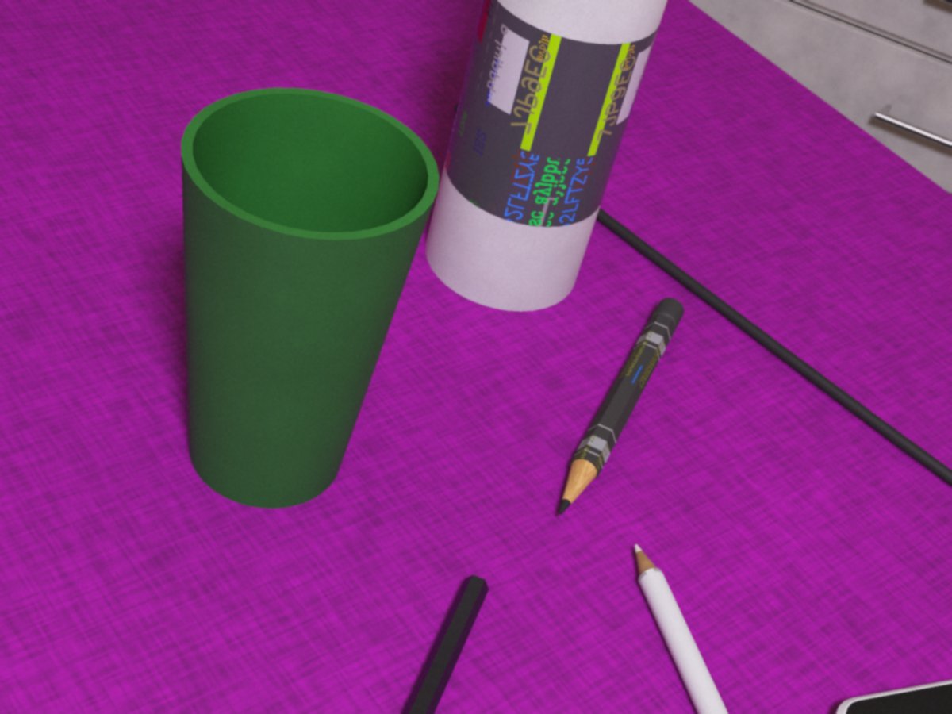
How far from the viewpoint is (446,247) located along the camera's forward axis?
0.532 meters

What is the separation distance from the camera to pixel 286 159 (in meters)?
0.418

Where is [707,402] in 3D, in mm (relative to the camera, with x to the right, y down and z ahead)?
(84, 17, 520)

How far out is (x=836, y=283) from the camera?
23.38 inches

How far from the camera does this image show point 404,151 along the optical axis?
40.3cm

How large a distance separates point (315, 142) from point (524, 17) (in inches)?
3.59

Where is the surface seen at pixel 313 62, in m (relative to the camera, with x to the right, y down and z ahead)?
(-0.072, -0.131, 0.637)

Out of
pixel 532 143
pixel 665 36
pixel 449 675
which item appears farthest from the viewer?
pixel 665 36

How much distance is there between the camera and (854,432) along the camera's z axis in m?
0.525

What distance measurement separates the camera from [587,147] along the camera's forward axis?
492 millimetres

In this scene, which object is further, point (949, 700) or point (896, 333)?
point (896, 333)

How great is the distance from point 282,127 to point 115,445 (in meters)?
0.115

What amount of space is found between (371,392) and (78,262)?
0.379 ft

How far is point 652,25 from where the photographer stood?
471 millimetres

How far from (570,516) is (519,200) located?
11.4 cm

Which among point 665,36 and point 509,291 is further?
point 665,36

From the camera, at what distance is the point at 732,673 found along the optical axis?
0.430 metres
